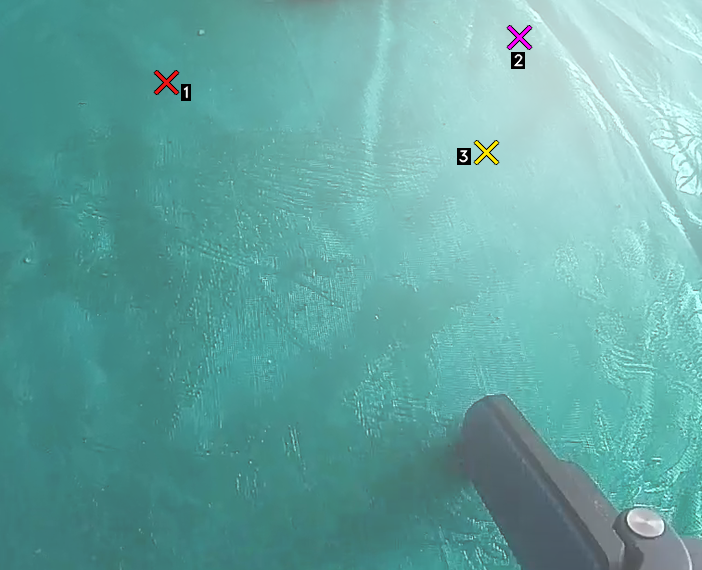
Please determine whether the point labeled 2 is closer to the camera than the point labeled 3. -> No.
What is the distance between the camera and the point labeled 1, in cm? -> 16.5
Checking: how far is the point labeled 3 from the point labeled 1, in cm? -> 10.3
